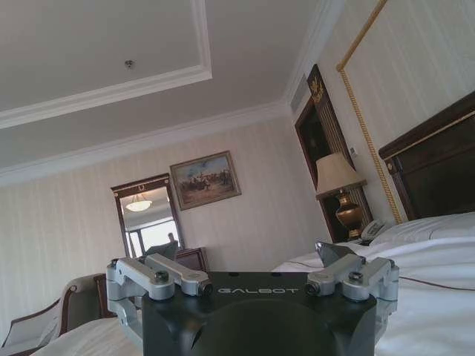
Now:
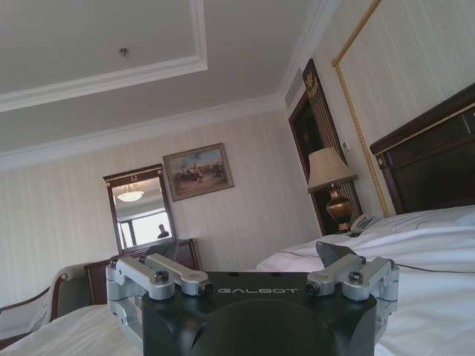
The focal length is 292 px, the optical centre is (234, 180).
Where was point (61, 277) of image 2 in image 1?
[70, 288]
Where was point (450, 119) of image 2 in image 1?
[460, 121]
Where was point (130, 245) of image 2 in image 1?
[140, 254]
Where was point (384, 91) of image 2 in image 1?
[390, 95]
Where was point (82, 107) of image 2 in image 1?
[90, 119]
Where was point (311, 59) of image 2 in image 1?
[315, 65]
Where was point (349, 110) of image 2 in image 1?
[355, 114]
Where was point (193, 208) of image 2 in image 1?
[201, 217]
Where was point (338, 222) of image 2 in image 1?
[349, 229]
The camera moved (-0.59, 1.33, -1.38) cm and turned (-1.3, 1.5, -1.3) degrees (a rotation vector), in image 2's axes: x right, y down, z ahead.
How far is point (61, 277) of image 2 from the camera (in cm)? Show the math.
Match in image 1: (70, 288)
Lens distortion: small
Corrected for the turn = (70, 288) rotated by (1.3, -1.5, 1.3) degrees = (59, 278)
Shift in x = 59 − 61 = -2 px, too small to triangulate
Depth ≈ 264.6 cm
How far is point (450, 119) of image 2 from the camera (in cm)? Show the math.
Match in image 1: (460, 121)
Lens distortion: small
Corrected for the turn = (460, 121) rotated by (1.3, -1.5, 1.3) degrees = (450, 120)
Shift in y = 120 − 119 = 1 px, too small to triangulate
Depth ≈ 134.1 cm
